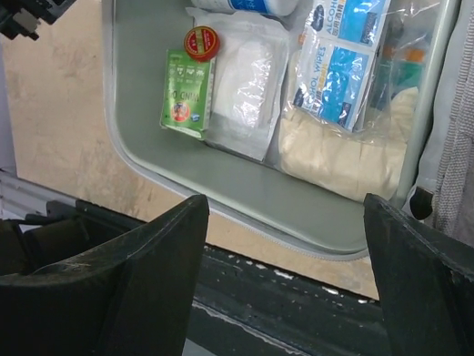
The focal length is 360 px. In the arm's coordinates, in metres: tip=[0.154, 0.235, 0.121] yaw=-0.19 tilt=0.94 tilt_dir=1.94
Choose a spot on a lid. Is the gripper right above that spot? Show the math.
Lid: pixel (202, 40)
Spot straight below the gripper: (370, 175)
Error right in the picture ≈ -0.119 m
Error up in the picture ≈ 0.090 m
Picture right, in the arm's axes = (cos(yaw), sin(yaw)) = (cos(-0.19), sin(-0.19)) = (0.982, -0.189)
Picture up, in the arm's axes = (-sin(yaw), cos(yaw)) = (0.189, 0.982)
Move = error right × picture right + error up × picture up = -0.119 × (0.982, -0.189) + 0.090 × (0.189, 0.982) = (-0.100, 0.111) m
New position = tip + move = (0.154, 0.235) + (-0.100, 0.111) = (0.054, 0.346) m
Distance to move = √((-0.100)² + 0.111²) = 0.149 m
Lined up (within 0.02 m)? 0.149 ≥ 0.02, so no
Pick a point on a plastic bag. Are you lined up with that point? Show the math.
Plastic bag: pixel (253, 55)
Spot straight below the gripper: (370, 175)
Error right in the picture ≈ -0.082 m
Error up in the picture ≈ 0.079 m
Picture right, in the arm's axes = (cos(yaw), sin(yaw)) = (cos(-0.19), sin(-0.19)) = (0.982, -0.189)
Picture up, in the arm's axes = (-sin(yaw), cos(yaw)) = (0.189, 0.982)
Move = error right × picture right + error up × picture up = -0.082 × (0.982, -0.189) + 0.079 × (0.189, 0.982) = (-0.066, 0.093) m
New position = tip + move = (0.154, 0.235) + (-0.066, 0.093) = (0.088, 0.328) m
Distance to move = √((-0.066)² + 0.093²) = 0.114 m
Lined up (within 0.02 m)? 0.114 ≥ 0.02, so no
